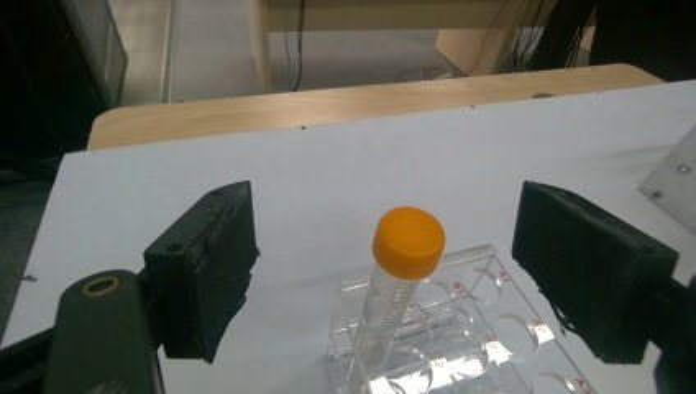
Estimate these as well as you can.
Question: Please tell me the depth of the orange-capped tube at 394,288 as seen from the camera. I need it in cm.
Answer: 11.3 cm

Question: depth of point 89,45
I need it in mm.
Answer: 1133 mm

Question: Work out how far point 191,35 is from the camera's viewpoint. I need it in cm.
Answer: 213.0 cm

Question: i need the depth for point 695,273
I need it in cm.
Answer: 26.2 cm

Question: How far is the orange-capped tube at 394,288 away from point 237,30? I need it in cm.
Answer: 248.5 cm

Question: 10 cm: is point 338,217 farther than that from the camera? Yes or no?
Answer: yes

